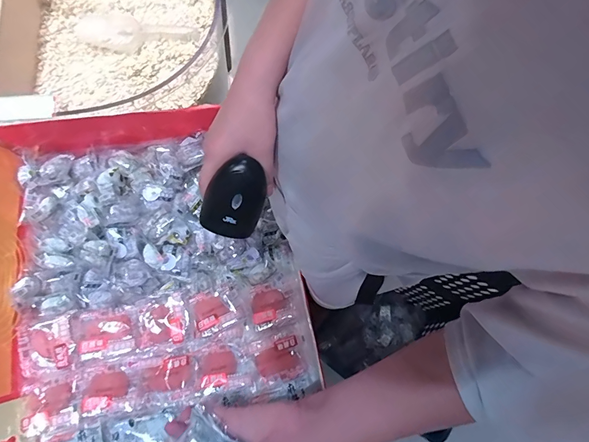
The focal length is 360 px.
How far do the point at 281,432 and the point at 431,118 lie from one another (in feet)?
1.101

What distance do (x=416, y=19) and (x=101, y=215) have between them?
20.29 inches

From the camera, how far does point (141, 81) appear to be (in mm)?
750

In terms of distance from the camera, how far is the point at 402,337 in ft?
4.262

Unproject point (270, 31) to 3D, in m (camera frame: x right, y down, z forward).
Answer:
(-0.025, -0.199, 0.381)

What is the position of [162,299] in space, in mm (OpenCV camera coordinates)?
(-206, 123, 566)

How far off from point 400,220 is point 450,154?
8.9 cm

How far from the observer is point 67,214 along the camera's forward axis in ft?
1.844

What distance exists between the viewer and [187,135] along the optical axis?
635 mm

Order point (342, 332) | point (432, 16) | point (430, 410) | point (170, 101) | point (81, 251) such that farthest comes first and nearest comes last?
point (342, 332), point (170, 101), point (81, 251), point (430, 410), point (432, 16)

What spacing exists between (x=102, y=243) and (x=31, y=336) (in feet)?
0.508

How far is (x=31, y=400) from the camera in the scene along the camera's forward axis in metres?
0.508

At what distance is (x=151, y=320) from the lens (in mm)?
555

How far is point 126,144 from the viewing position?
63.4cm

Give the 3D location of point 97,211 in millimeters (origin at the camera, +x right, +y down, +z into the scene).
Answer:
(-300, -14, 552)

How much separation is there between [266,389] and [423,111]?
1.526 ft

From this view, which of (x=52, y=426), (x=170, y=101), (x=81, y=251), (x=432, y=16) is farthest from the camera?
(x=170, y=101)

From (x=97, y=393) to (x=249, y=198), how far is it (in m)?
0.373

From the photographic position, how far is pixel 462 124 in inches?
7.68

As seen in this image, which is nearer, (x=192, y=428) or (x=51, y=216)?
(x=192, y=428)

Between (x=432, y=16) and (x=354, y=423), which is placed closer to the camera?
(x=432, y=16)

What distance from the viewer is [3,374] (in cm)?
49.5

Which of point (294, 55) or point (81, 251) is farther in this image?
point (81, 251)
